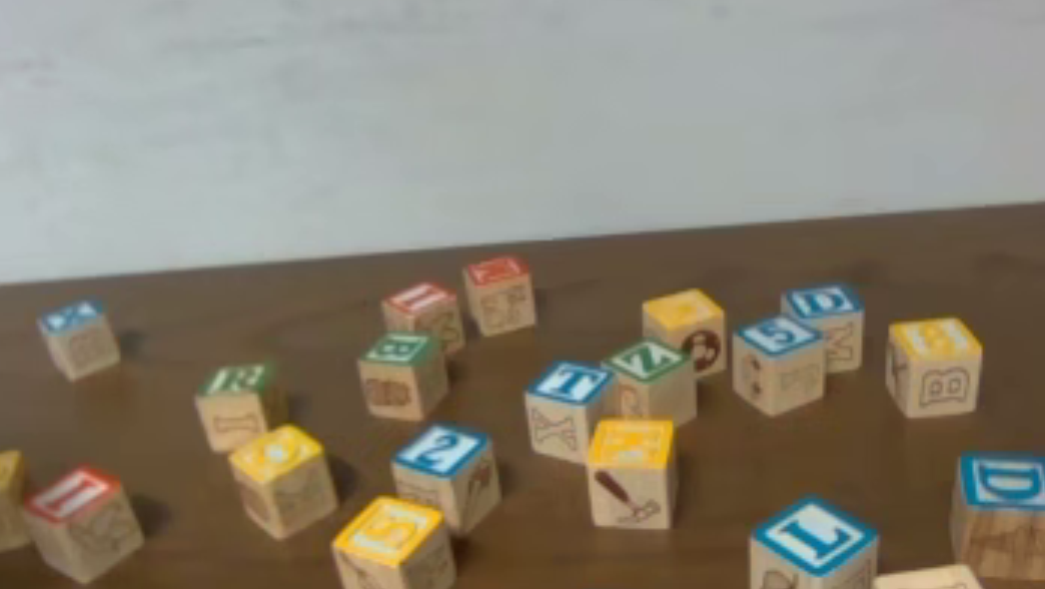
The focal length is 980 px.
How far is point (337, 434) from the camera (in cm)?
45.8
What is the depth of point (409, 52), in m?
0.573
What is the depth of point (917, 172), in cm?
58.9
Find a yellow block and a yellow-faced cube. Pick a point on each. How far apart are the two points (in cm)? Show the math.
Yellow block: pixel (289, 446), depth ≈ 39.6 cm
Yellow-faced cube: pixel (394, 545), depth ≈ 33.6 cm
Gap in the image plane ≈ 6.0 cm
Depth gap = 39.6 - 33.6 = 6.0 cm
Total distance = √(gap in the image plane² + depth gap²) = √(6.0² + 6.0²) = 8.5 cm
